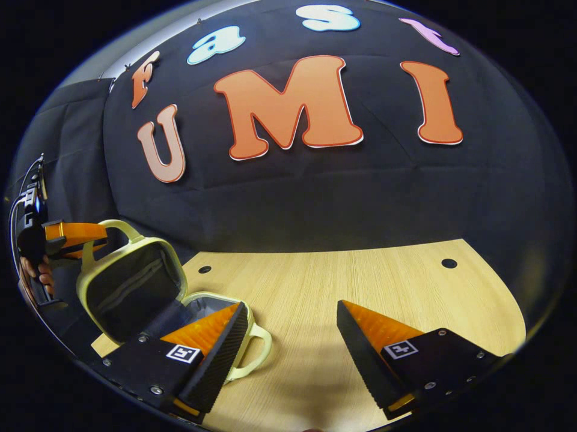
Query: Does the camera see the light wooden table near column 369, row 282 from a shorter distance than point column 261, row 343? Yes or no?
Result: no
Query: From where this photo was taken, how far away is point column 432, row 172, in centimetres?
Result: The distance from the camera to point column 432, row 172 is 40.0 centimetres.
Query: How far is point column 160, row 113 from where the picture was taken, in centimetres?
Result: The distance from the camera to point column 160, row 113 is 46.6 centimetres.
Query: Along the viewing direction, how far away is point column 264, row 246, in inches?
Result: Looking through the camera, point column 264, row 246 is about 25.8 inches away.
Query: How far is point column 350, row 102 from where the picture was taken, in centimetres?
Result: The camera sees point column 350, row 102 at a depth of 36.7 centimetres.
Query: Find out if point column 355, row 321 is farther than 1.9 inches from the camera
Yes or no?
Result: yes
